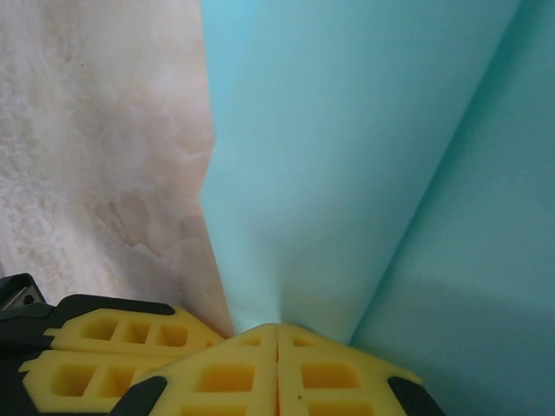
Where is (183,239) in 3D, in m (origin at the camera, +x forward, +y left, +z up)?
(0.122, 0.034, -0.010)

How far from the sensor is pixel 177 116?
10.5 centimetres

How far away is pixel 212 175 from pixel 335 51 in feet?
0.17

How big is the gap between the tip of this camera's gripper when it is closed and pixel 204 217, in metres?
0.04

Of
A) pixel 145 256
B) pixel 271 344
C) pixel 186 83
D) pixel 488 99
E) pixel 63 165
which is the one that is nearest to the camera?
pixel 488 99

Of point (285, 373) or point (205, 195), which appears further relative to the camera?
point (205, 195)

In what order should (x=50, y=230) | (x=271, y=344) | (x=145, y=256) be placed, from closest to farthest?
(x=271, y=344) → (x=145, y=256) → (x=50, y=230)

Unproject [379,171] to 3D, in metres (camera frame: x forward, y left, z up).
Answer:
(0.065, -0.019, 0.008)

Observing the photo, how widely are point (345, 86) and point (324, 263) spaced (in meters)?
0.04

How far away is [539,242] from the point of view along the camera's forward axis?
2.03 inches

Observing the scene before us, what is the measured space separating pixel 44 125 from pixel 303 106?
0.19 meters

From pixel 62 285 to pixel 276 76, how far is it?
0.911 feet

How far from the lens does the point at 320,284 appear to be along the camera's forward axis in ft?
0.27

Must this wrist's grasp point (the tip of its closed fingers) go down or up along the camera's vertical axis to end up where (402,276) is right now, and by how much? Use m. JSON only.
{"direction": "up", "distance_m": 0.022}

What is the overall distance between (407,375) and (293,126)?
0.06 metres

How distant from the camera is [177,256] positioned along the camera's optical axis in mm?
129

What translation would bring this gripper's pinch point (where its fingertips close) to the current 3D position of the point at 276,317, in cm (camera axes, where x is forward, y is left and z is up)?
(0.3, 0.1, 0.5)

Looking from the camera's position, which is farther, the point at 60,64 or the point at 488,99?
the point at 60,64

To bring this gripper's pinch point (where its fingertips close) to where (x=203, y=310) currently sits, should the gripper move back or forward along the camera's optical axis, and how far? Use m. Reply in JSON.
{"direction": "forward", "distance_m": 0.034}

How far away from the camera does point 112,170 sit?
0.484ft

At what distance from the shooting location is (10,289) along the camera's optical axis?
5.12 inches

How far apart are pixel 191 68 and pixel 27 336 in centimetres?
9.5

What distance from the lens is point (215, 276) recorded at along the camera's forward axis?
115 millimetres

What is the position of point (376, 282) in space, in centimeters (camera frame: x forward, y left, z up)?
(7.3, -2.1, -1.5)

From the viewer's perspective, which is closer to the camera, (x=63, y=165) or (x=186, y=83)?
(x=186, y=83)

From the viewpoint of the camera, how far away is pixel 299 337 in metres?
0.08

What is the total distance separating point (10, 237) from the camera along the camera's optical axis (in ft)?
1.24
